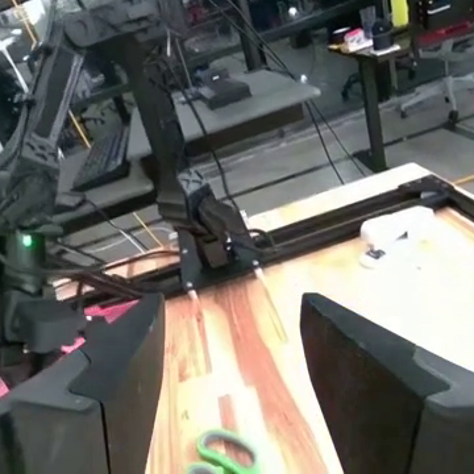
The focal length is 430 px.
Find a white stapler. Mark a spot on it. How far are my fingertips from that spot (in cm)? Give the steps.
Where the fingertips would meet: at (238, 309), depth: about 10.9 cm
White stapler: at (393, 232), depth: about 59.3 cm
Forward = object depth - fingertip depth = 59.3 - 10.9 = 48.4 cm
Right of the fingertips: about 26.3 cm
Down from the fingertips: about -2.5 cm
Distance = sqrt(forward^2 + right^2 + down^2) = sqrt(48.4^2 + 26.3^2 + (-2.5)^2) = 55.1 cm
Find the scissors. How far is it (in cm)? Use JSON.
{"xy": [213, 435], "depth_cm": 43.3}
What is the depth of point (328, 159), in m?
3.171
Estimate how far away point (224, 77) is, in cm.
122.8
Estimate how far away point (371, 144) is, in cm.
278.8
